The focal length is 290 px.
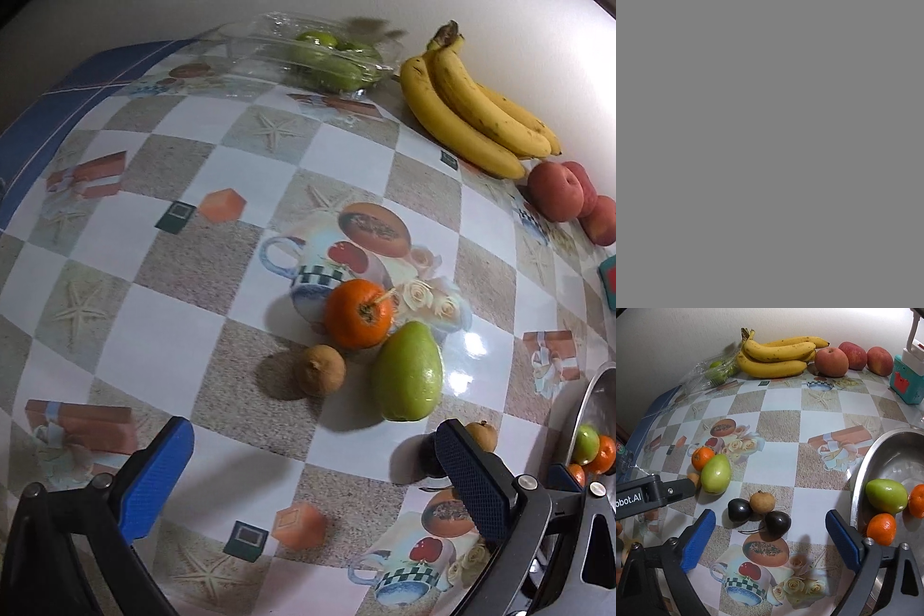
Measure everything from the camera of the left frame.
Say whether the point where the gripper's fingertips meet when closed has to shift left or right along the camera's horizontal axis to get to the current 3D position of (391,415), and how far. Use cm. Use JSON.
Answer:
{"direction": "right", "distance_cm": 4.1}

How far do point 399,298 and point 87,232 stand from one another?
8.86 inches

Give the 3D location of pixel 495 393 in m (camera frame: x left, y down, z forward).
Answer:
(-0.136, 0.059, 0.172)

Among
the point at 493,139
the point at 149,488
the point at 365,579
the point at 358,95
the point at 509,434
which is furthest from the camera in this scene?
the point at 358,95

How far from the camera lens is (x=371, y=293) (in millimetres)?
144

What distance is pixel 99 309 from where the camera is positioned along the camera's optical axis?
150mm

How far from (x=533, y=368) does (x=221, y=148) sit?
1.003 ft

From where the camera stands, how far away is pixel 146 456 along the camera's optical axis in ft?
0.243

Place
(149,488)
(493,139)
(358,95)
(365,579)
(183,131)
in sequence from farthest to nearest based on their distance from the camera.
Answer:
(358,95)
(493,139)
(183,131)
(365,579)
(149,488)

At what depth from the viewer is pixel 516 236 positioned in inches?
8.72

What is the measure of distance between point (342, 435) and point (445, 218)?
180mm

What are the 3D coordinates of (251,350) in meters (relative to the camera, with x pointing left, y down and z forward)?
(0.031, 0.023, 0.158)

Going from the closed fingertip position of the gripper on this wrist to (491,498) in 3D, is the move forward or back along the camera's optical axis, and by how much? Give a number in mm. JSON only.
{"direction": "back", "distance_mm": 69}

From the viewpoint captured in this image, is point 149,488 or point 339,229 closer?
point 149,488

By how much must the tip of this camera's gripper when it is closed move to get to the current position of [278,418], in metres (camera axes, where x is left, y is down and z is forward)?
(0.017, 0.013, 0.021)

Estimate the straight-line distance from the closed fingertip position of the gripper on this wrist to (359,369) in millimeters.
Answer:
47

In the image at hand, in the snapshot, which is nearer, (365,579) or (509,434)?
(365,579)

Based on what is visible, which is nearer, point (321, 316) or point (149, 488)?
point (149, 488)

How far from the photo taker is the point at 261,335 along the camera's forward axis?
0.161m

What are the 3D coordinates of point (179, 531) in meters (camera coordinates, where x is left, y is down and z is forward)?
(0.074, 0.123, 0.116)

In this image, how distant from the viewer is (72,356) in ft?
0.450

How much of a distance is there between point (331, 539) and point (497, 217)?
0.291 m

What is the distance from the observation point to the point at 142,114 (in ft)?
0.652

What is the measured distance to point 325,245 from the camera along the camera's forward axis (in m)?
0.184

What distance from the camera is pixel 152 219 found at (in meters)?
0.172

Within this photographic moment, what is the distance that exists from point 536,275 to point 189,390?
0.984 ft

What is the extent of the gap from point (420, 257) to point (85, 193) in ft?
0.871
